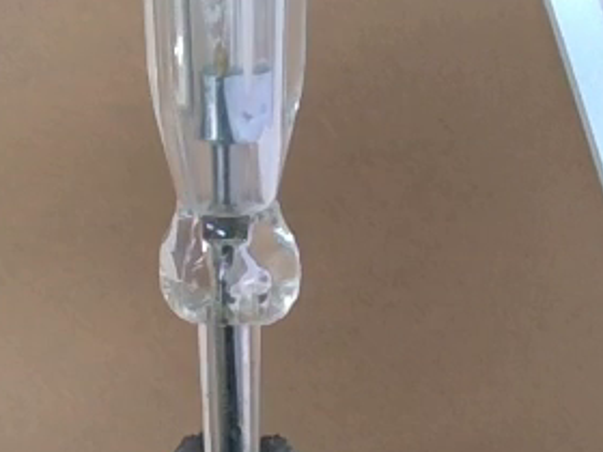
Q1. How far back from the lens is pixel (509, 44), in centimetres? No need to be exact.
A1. 34

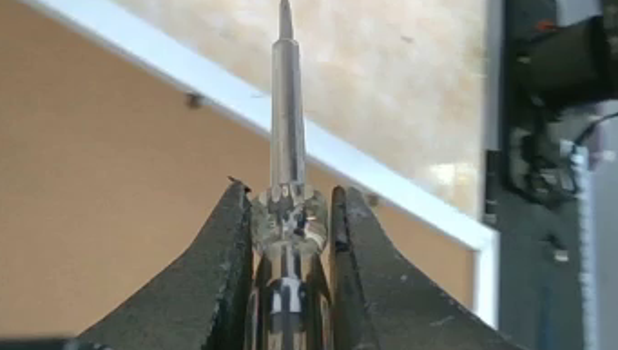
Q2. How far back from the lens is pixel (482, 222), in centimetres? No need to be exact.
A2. 52

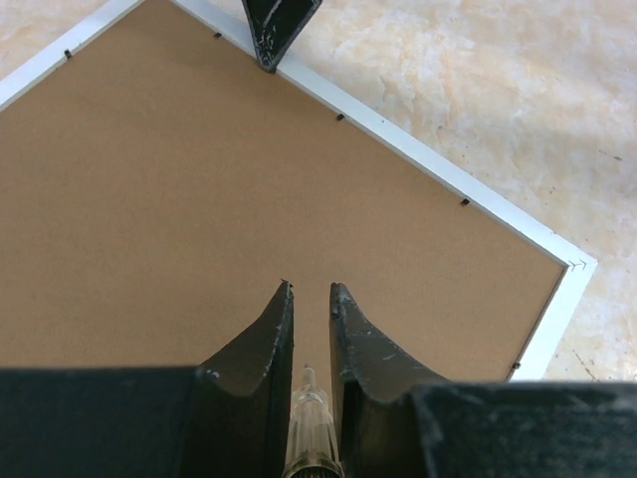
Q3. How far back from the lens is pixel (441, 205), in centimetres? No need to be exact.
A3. 35

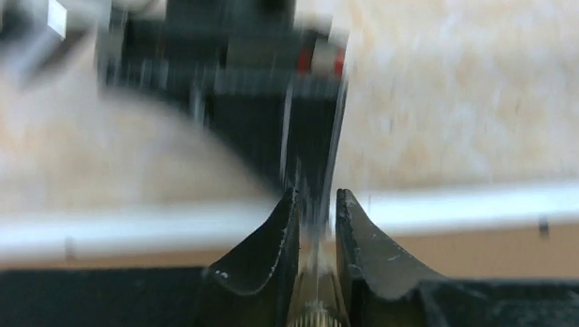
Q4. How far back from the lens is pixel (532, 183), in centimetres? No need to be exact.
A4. 23

